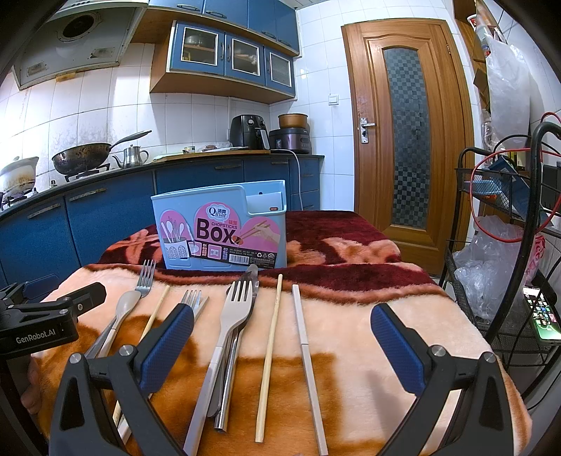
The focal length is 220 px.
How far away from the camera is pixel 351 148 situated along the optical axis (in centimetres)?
139.3

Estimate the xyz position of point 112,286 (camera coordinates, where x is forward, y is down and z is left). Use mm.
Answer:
(228, 60, 237)

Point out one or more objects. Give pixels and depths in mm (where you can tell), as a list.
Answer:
- pale chopstick (305, 344): 150 mm
- wooden chopstick (270, 344): 151 mm
- beige fork (235, 312): 175 mm
- wooden door (403, 140): 1096 mm
- black wire rack (498, 246)

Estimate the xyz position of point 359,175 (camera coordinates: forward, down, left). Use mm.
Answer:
(1338, -460, -532)

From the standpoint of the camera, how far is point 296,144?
4.686ft

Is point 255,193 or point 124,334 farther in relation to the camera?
point 255,193

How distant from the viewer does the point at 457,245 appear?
107.7cm

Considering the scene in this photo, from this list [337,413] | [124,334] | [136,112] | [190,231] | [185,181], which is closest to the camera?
[337,413]

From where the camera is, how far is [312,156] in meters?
1.467

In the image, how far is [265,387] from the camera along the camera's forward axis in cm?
11.5

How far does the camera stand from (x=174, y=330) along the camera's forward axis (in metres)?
0.084

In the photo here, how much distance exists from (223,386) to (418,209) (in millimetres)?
1468

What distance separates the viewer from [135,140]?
95.5 centimetres

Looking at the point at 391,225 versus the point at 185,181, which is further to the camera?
the point at 391,225

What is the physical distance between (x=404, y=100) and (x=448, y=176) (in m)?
0.564

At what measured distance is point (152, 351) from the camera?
6.4 cm

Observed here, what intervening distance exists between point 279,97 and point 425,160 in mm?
1218

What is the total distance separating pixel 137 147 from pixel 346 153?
4.543 feet
